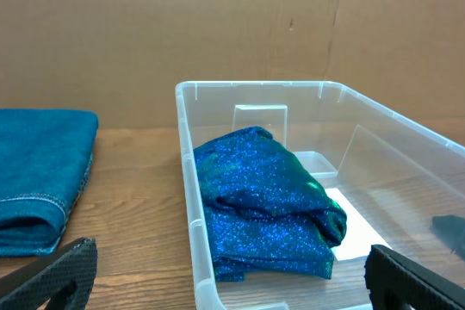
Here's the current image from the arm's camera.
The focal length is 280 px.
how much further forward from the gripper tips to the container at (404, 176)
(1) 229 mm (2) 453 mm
1
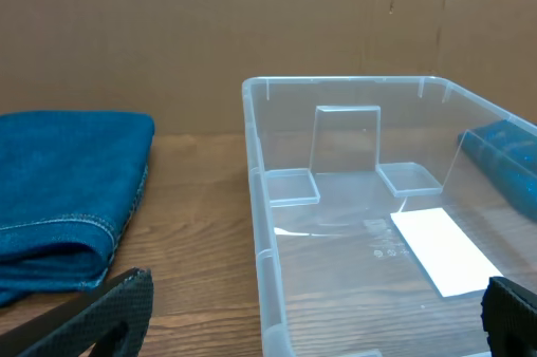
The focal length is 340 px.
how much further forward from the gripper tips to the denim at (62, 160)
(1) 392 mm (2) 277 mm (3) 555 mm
2
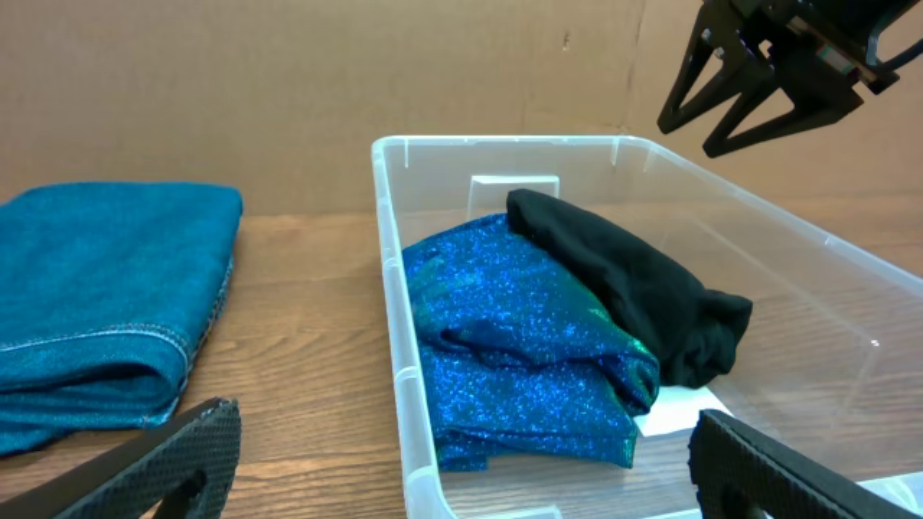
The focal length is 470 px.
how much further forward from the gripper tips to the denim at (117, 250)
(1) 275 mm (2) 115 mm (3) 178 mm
1
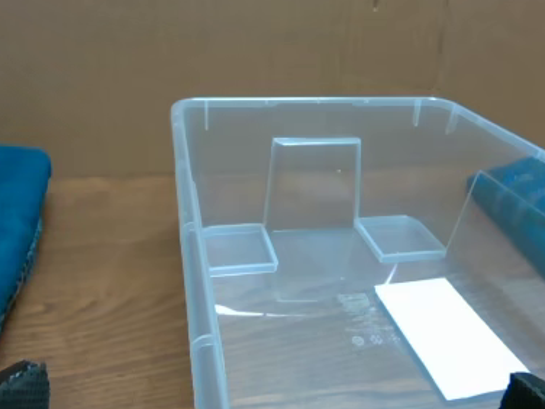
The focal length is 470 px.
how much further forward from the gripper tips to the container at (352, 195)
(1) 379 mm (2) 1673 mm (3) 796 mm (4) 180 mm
1
